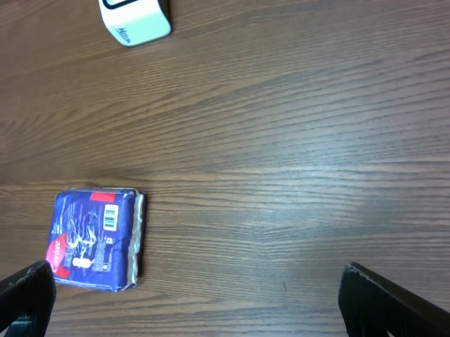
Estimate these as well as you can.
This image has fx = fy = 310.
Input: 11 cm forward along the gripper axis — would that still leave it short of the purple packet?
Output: yes
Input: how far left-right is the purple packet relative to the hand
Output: left by 13.4 cm
